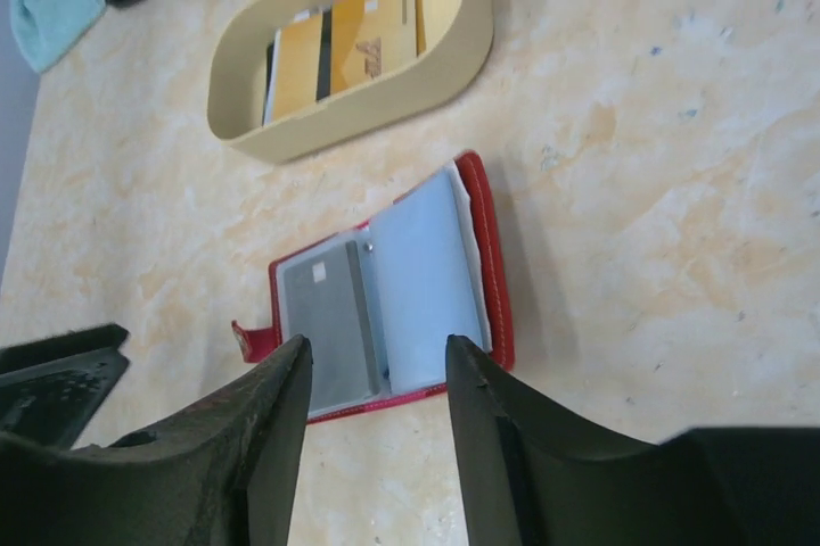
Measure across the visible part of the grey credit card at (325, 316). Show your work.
Real size ~ 8.8 cm
Opposite edges: (315, 254), (341, 408)
Size in the image = sqrt((341 - 315)**2 + (408 - 254)**2) = 156 px
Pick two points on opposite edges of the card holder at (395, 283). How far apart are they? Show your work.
Real size ~ 10.0 cm
Opposite edges: (351, 228), (410, 401)
Size in the image = sqrt((410 - 351)**2 + (401 - 228)**2) = 183 px
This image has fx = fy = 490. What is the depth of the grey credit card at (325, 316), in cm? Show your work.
Depth = focal length * real size / size in the image = 490 * 8.8 / 156 = 27.6 cm
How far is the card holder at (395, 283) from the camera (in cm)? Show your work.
Depth = focal length * real size / size in the image = 490 * 10.0 / 183 = 26.8 cm
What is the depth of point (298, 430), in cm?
12.6
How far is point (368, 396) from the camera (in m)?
0.245
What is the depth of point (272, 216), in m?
0.332
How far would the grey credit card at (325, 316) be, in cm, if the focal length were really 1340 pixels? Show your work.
Depth = focal length * real size / size in the image = 1340 * 8.8 / 156 = 75.6 cm
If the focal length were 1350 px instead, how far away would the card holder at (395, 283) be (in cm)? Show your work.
Depth = focal length * real size / size in the image = 1350 * 10.0 / 183 = 73.8 cm
